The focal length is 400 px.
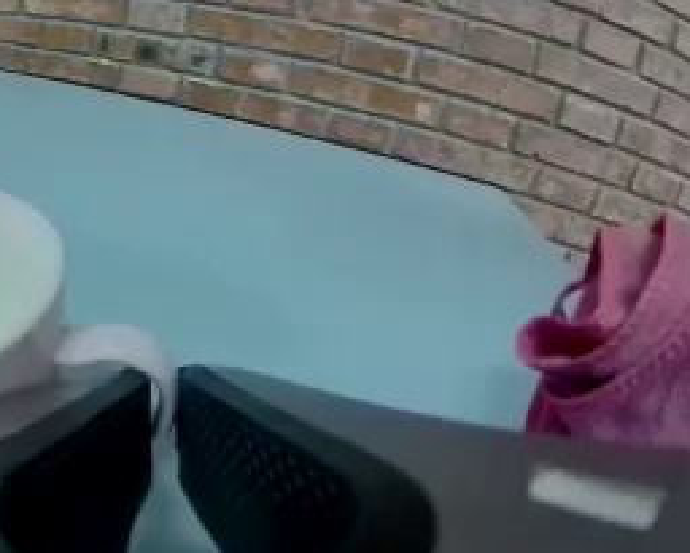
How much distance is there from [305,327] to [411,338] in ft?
0.226

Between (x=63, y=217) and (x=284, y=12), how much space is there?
47.6cm

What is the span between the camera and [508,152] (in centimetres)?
66.0

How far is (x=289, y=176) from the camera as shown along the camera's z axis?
45.0 centimetres

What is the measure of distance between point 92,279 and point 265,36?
1.649 feet

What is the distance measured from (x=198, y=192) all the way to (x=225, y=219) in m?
0.051

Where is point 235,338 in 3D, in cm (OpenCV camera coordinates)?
(-5.5, 3.4, 21.7)

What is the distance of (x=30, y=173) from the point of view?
0.268 meters

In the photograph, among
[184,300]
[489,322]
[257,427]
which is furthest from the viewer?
[489,322]

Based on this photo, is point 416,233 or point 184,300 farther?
point 416,233

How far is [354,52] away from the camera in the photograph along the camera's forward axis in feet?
1.876

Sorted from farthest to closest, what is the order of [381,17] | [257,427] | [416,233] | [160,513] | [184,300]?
[381,17] → [416,233] → [184,300] → [160,513] → [257,427]

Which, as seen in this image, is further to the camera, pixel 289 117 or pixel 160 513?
pixel 289 117

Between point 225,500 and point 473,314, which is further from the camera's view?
point 473,314

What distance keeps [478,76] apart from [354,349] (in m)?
0.519

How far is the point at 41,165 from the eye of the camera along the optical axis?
0.286 m

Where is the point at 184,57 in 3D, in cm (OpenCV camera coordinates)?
(-23.3, -34.5, 55.2)

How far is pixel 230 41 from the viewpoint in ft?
1.794

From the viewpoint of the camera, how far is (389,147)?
2.120ft

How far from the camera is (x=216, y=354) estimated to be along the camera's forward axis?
203 millimetres

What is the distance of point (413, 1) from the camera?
1.772ft

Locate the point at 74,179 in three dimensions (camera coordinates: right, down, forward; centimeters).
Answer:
(-22.5, -7.6, 28.9)

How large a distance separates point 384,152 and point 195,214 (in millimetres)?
408
